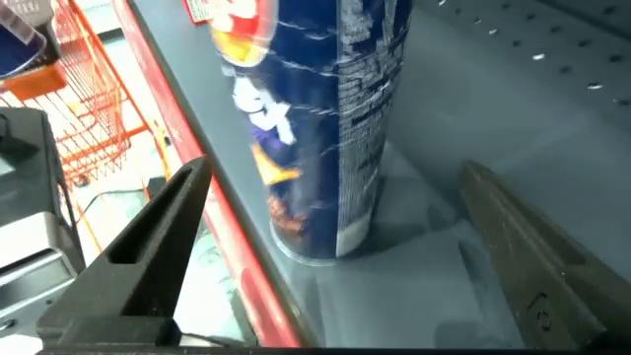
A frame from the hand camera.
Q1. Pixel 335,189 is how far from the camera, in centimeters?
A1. approx. 14.7 cm

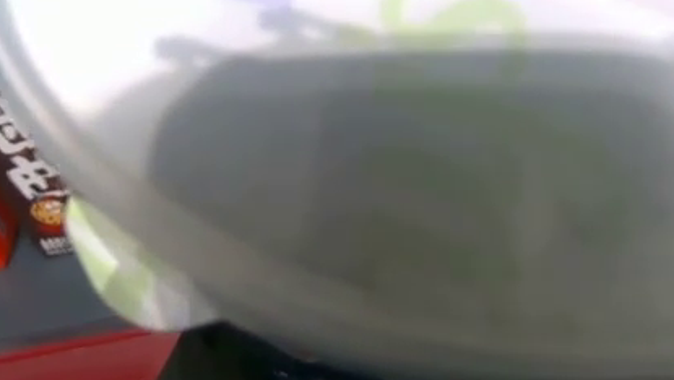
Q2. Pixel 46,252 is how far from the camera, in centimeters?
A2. approx. 31.1 cm

